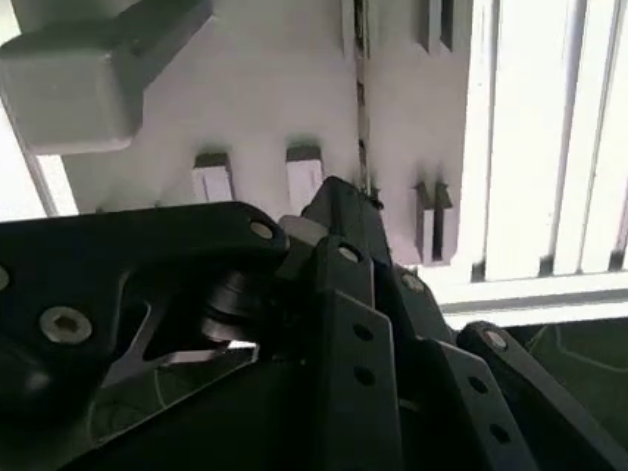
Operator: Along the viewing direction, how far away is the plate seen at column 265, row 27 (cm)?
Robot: 26.6 centimetres
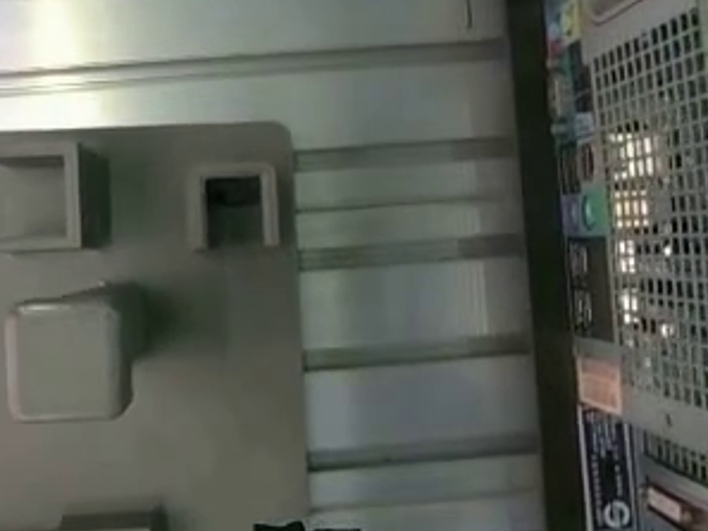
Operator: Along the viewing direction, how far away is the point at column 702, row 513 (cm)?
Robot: 30.2 centimetres
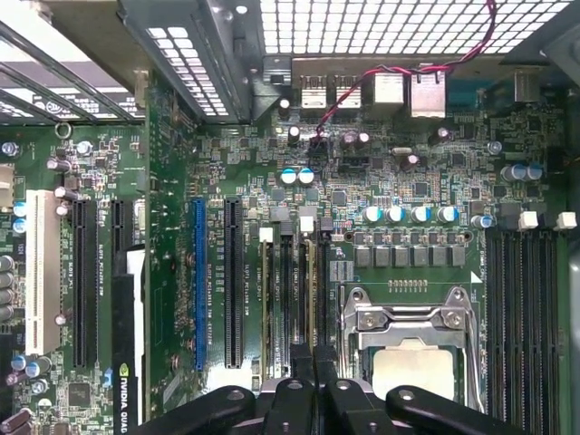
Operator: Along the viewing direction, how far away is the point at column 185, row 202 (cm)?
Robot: 16.9 centimetres
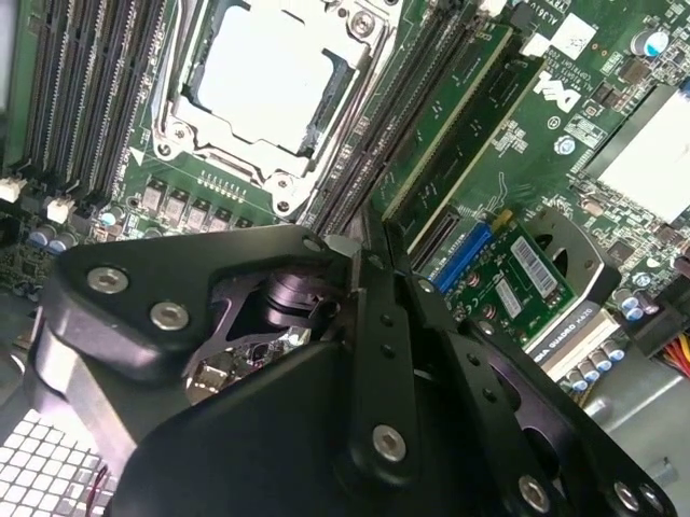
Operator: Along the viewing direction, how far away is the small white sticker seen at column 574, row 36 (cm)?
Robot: 15.8 centimetres
